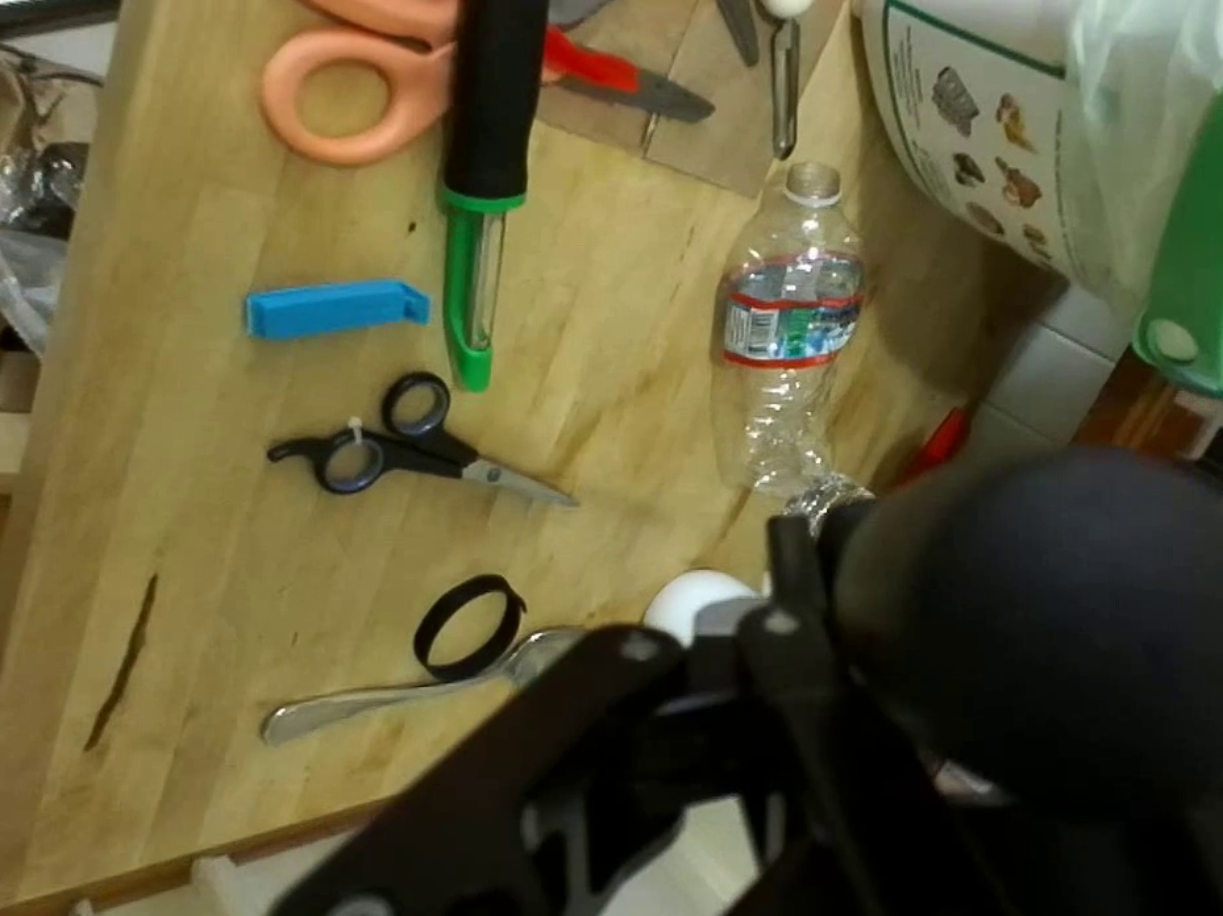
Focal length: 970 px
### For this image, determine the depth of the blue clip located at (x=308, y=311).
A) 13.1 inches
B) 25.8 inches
A

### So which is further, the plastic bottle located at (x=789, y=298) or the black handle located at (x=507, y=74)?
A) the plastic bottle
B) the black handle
A

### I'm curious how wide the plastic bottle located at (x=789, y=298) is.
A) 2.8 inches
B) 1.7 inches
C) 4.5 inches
A

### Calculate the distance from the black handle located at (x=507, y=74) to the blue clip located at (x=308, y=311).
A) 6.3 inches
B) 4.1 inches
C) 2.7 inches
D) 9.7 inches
B

